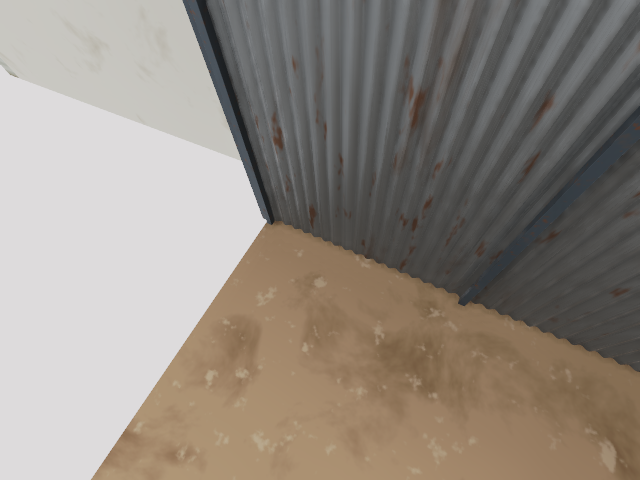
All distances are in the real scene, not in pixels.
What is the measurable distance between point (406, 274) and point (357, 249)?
34.2cm

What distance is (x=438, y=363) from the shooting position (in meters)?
1.784

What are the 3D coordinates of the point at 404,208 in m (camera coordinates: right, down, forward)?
(0.393, -0.146, 1.523)

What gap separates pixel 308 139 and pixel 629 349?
1840mm

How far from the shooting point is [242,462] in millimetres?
1608

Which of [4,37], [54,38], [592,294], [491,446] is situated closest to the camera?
[592,294]

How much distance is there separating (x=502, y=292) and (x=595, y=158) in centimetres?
97.2

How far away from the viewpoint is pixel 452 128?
1.072 metres

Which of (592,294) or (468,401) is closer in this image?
(592,294)

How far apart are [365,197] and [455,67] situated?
759 millimetres

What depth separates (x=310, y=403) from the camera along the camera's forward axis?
1720 millimetres

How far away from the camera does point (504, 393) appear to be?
1696 millimetres

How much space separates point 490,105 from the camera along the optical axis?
37.53 inches

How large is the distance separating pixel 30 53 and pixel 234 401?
3318 mm

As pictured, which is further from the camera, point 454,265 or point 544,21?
point 454,265

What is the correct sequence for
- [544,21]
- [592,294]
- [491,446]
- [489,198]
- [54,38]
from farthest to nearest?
1. [54,38]
2. [491,446]
3. [592,294]
4. [489,198]
5. [544,21]

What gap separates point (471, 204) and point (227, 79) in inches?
43.67

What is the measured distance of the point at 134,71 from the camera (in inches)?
90.02

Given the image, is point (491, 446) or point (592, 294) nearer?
point (592, 294)

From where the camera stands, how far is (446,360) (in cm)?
178.9

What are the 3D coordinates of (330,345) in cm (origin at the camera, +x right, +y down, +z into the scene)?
(6.0, 59.9, 186.1)

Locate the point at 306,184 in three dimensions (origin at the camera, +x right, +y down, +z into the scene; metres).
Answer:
(-0.072, -0.294, 1.739)

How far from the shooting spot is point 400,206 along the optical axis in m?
1.545
